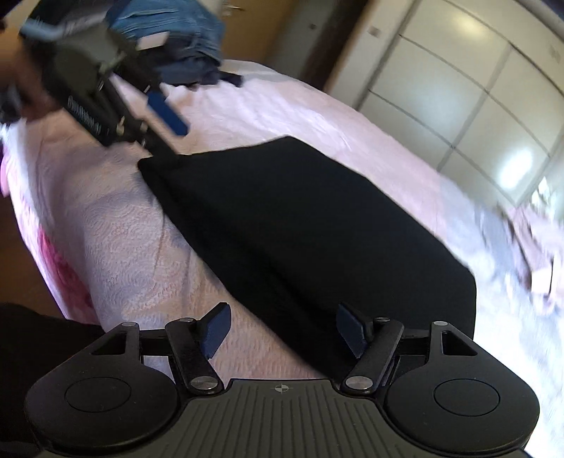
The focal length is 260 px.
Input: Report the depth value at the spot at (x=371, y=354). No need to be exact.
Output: 73 mm
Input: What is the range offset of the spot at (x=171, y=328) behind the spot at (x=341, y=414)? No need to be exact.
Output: 42 mm
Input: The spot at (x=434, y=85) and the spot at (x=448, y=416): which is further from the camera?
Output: the spot at (x=434, y=85)
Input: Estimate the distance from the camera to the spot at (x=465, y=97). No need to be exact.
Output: 1632 mm
